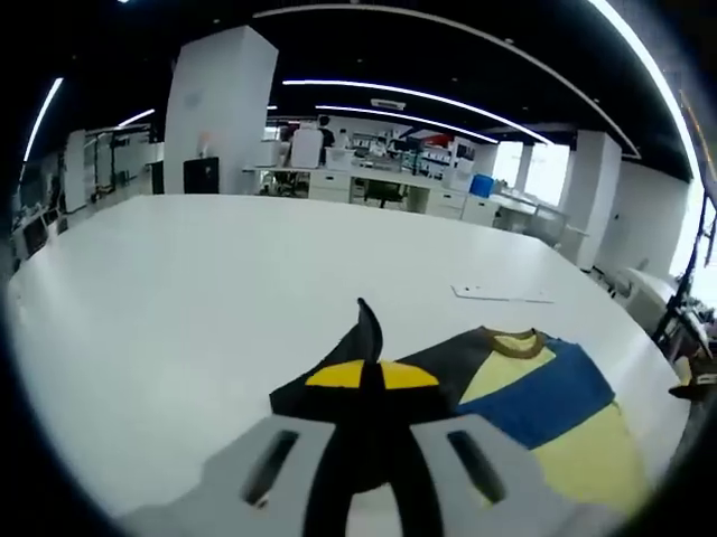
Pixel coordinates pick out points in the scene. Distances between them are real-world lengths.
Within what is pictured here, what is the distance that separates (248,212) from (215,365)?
0.66 meters

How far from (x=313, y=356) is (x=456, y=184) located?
2.42 metres

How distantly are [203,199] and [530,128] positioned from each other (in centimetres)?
580.7

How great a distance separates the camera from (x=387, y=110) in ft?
16.76

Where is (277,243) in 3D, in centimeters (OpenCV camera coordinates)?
(-22.4, -5.1, 54.8)

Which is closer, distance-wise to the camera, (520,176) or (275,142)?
(275,142)

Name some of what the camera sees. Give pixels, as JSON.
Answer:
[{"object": "dark sleeve", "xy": [364, 336]}]

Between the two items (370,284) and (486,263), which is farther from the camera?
(486,263)

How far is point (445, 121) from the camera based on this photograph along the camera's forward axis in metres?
5.25

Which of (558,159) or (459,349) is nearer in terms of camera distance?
(459,349)

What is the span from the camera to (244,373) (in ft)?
0.76

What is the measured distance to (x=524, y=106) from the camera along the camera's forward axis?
9.403 feet

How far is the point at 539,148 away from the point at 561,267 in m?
5.56

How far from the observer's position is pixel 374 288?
43.0cm

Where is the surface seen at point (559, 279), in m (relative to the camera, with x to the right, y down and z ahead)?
(0.619, 0.049, 0.580)

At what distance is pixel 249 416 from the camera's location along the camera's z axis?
0.598ft

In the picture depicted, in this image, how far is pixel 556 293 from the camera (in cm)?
49.0

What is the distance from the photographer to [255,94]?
2.07m
